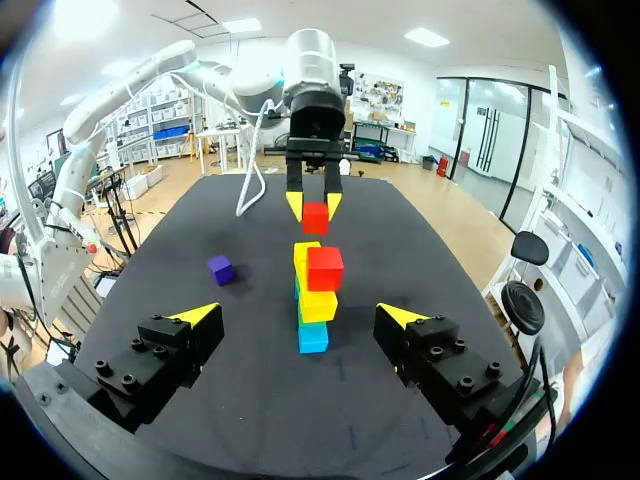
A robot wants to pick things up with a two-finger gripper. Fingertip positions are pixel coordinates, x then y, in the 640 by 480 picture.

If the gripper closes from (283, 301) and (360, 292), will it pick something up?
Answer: Yes

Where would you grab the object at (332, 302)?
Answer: [[286, 279], [346, 267]]

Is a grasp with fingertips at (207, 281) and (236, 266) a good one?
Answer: Yes

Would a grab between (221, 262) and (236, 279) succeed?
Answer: Yes

